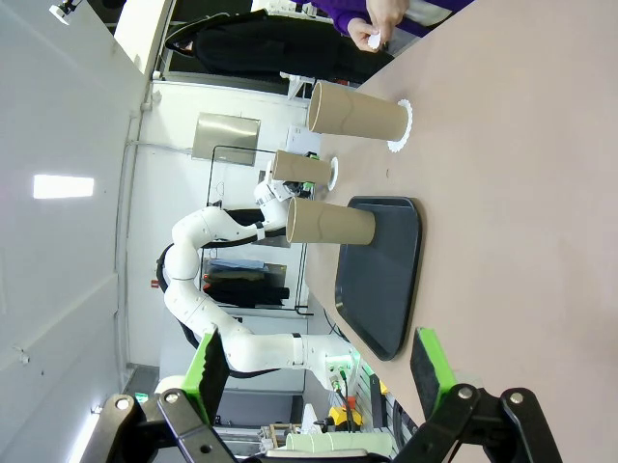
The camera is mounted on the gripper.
Q: distance between the point at (247, 442) and the point at (434, 243) in meters? Leave out the unit.
Answer: 3.76
Pick the farther one: the point at (434, 243) or the point at (247, 442).
Answer: point at (247, 442)
Depth to the point at (502, 374), please. Report lengths in meters. Leave out the unit.
Answer: 0.30
